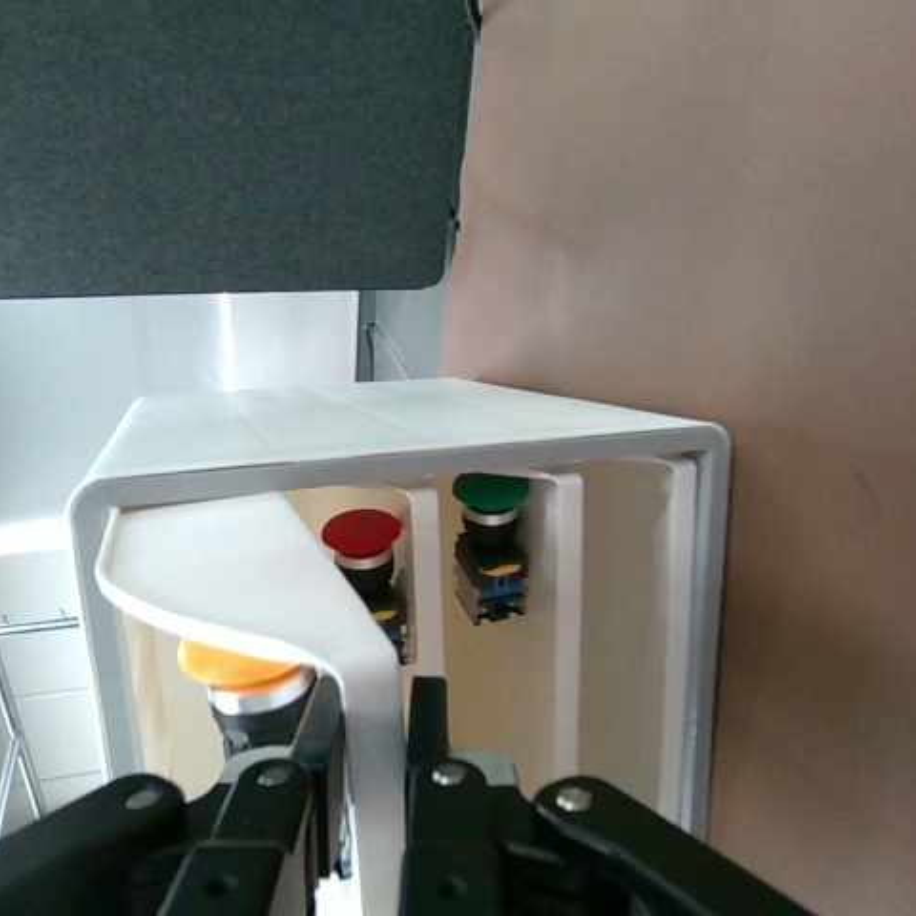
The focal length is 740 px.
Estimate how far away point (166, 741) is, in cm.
31.7
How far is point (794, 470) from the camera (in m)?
0.320
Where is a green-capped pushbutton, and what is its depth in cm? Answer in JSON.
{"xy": [491, 495], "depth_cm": 36.5}
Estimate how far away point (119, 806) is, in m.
0.108
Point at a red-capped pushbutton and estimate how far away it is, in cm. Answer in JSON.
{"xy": [359, 533], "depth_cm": 35.8}
